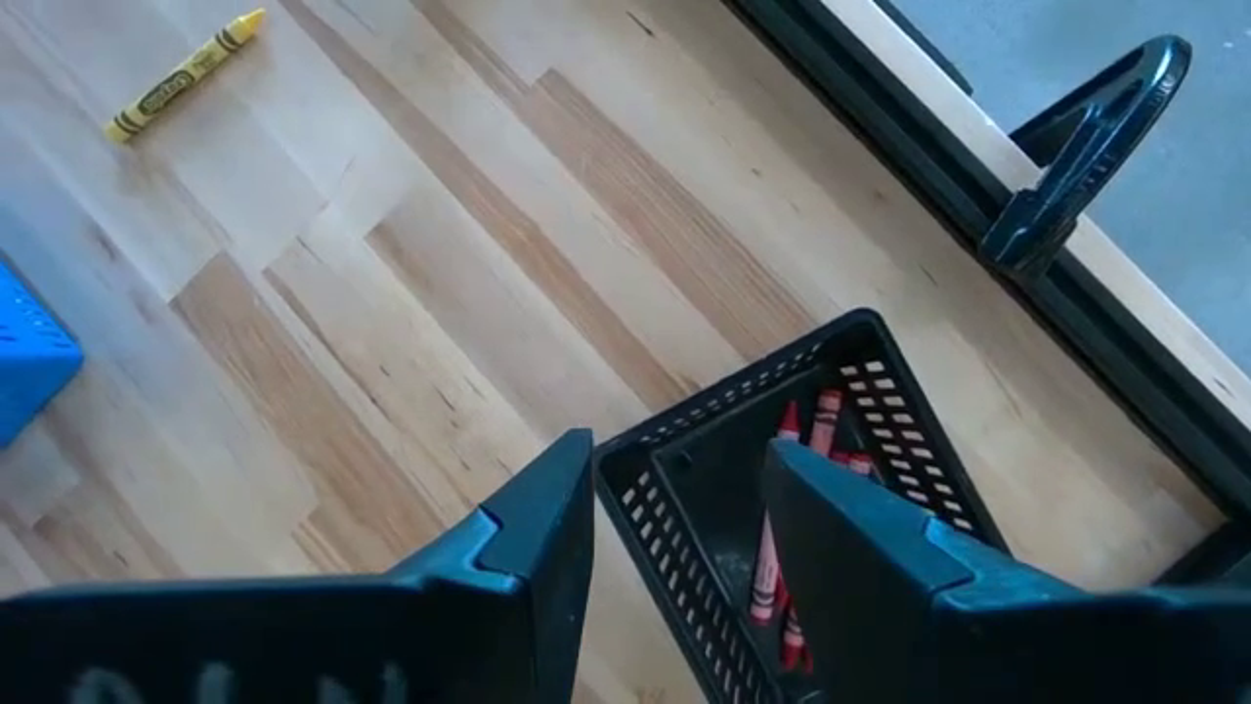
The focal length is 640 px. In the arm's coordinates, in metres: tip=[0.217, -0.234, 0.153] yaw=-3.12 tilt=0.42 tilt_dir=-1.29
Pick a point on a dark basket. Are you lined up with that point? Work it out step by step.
Dark basket: pixel (679, 466)
Spot straight below the gripper: (702, 418)
Gap right in the image ≈ -0.010 m
Gap up in the image ≈ -0.023 m
Image right, in the arm's axes = (cos(yaw), sin(yaw)) = (cos(-3.12), sin(-3.12)) = (-1.000, -0.022)
Image up, in the arm's axes = (-sin(yaw), cos(yaw)) = (0.022, -1.000)
Move = gap right · image right + gap up · image up = -0.010 · (-1.000, -0.022) + (-0.023) · (0.022, -1.000) = (0.009, 0.023) m
New position = tip + move = (0.217, -0.234) + (0.009, 0.023) = (0.226, -0.211) m
Distance to move = √(0.009² + 0.023²) = 0.025 m
Lined up (within 0.02 m)? 0.025 ≥ 0.02, so no
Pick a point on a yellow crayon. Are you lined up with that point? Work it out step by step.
Yellow crayon: pixel (231, 38)
Spot straight below the gripper: (702, 418)
Gap right in the image ≈ -0.214 m
Gap up in the image ≈ 0.170 m
Image right, in the arm's axes = (cos(yaw), sin(yaw)) = (cos(-3.12), sin(-3.12)) = (-1.000, -0.022)
Image up, in the arm's axes = (-sin(yaw), cos(yaw)) = (0.022, -1.000)
Move = gap right · image right + gap up · image up = -0.214 · (-1.000, -0.022) + 0.170 · (0.022, -1.000) = (0.218, -0.165) m
New position = tip + move = (0.217, -0.234) + (0.218, -0.165) = (0.435, -0.399) m
Distance to move = √(0.218² + (-0.165)²) = 0.273 m
Lined up (within 0.02 m)? 0.273 ≥ 0.02, so no
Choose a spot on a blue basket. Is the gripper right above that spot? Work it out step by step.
Blue basket: pixel (42, 354)
Spot straight below the gripper: (702, 418)
Gap right in the image ≈ -0.284 m
Gap up in the image ≈ 0.024 m
Image right, in the arm's axes = (cos(yaw), sin(yaw)) = (cos(-3.12), sin(-3.12)) = (-1.000, -0.022)
Image up, in the arm's axes = (-sin(yaw), cos(yaw)) = (0.022, -1.000)
Move = gap right · image right + gap up · image up = -0.284 · (-1.000, -0.022) + 0.024 · (0.022, -1.000) = (0.285, -0.018) m
New position = tip + move = (0.217, -0.234) + (0.285, -0.018) = (0.502, -0.252) m
Distance to move = √(0.285² + (-0.018)²) = 0.286 m
Lined up (within 0.02 m)? 0.286 ≥ 0.02, so no
